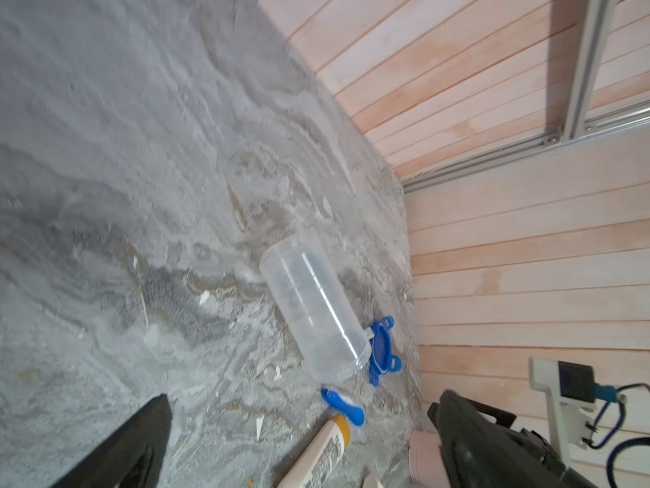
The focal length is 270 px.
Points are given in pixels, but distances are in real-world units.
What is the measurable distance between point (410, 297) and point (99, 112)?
0.675m

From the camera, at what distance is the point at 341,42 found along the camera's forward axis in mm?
456

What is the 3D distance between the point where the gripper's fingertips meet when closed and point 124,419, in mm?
155

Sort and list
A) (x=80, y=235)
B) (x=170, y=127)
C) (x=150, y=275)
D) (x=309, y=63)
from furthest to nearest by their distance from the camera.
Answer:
(x=309, y=63) → (x=170, y=127) → (x=150, y=275) → (x=80, y=235)

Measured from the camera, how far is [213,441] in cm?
21.5

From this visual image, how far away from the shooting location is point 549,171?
70.6 cm

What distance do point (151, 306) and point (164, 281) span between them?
0.064 feet

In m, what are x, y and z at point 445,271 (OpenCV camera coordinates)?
(0.328, 0.074, 0.787)

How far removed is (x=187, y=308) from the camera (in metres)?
0.215

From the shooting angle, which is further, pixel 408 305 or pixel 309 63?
pixel 408 305

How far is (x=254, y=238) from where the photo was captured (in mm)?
290

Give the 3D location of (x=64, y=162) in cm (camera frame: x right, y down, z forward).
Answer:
(-16.8, -5.0, 16.3)

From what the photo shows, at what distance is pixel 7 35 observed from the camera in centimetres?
15.1

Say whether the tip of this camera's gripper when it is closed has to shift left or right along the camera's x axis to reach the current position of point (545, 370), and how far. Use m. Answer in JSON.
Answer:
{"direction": "right", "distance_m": 0.225}

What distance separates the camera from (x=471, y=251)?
0.763 metres

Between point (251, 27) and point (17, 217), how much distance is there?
32.8cm

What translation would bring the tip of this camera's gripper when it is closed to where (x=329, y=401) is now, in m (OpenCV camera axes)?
(0.012, 0.136, 0.252)

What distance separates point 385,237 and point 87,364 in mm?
554

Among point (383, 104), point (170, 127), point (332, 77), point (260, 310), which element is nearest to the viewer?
point (170, 127)

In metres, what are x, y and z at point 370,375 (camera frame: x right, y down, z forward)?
(0.074, 0.207, 0.462)

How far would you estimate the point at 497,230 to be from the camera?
0.741 m

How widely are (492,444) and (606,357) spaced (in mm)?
761

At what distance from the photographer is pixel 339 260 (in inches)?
17.18

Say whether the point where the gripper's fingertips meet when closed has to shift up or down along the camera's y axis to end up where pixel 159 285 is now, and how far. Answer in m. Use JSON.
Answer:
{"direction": "up", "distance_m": 0.022}

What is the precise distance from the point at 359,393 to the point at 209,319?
0.288 m

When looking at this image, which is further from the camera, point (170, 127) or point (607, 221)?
point (607, 221)
